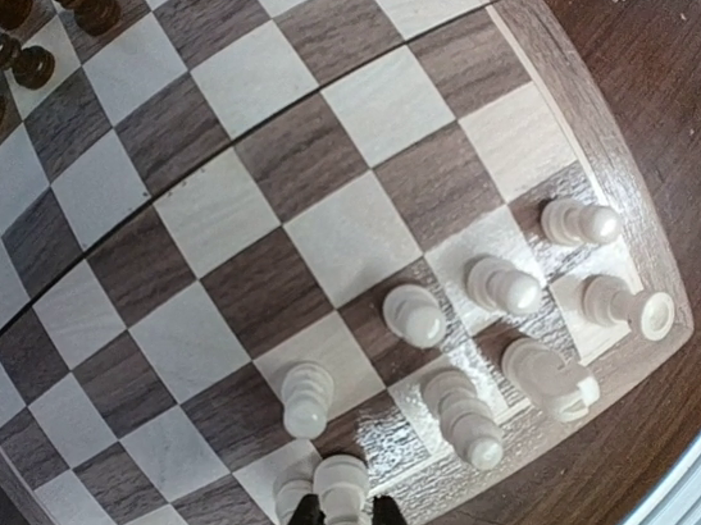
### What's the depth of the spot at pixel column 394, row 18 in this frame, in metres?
~0.121 metres.

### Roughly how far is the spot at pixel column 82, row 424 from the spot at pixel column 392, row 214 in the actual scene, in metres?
~0.131 metres.

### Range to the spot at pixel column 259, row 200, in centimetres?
~12.4 centimetres.

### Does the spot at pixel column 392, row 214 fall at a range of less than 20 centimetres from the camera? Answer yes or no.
Yes.

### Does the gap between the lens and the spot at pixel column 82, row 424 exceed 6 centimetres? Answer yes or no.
Yes.

